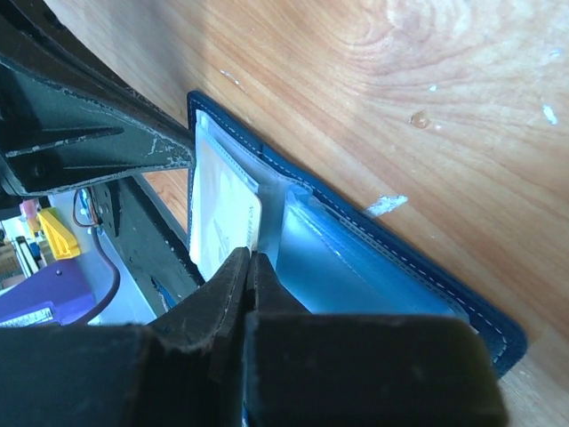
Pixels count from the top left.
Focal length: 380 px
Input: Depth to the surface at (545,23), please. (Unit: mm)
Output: 72
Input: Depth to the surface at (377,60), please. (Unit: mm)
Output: 100
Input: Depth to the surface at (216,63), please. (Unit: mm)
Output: 155
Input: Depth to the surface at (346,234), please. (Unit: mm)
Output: 121
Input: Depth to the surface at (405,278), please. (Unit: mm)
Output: 110
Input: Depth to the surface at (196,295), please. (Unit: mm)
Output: 97
